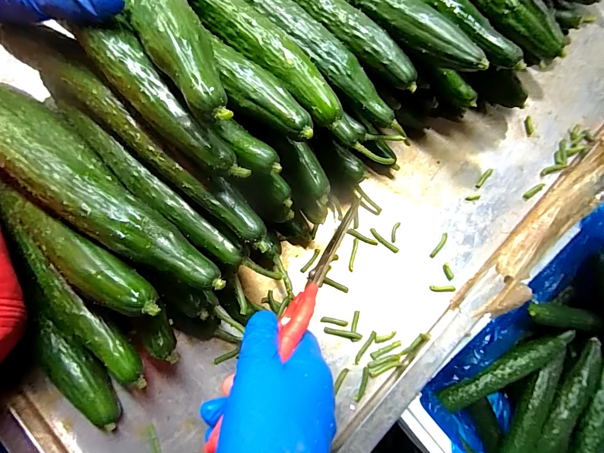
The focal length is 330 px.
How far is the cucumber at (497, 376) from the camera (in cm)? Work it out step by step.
Edges: (440, 402), (574, 331)
Physical span ~ 22.3 cm
Span in the image = sqrt((574 - 440)**2 + (402 - 331)**2) = 152 px
Distance = focal length * physical span / span in the image = 330 * 22.3 / 152 = 48.4 cm
